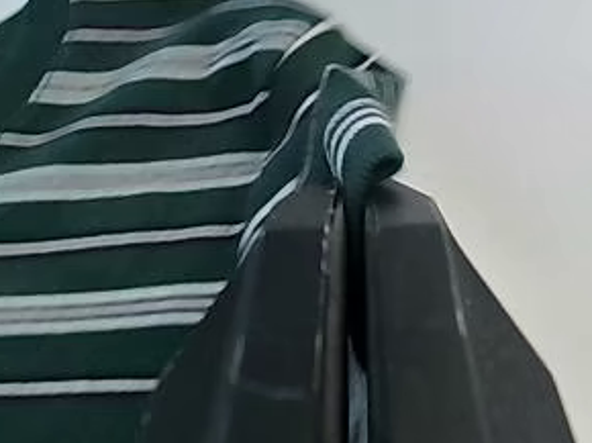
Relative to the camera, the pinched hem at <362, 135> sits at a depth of 9.8 cm.
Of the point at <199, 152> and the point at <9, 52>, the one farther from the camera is the point at <9, 52>.
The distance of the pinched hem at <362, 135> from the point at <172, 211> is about 7.3 cm.
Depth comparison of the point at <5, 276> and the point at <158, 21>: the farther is the point at <158, 21>.
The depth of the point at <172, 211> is 15.8 cm.
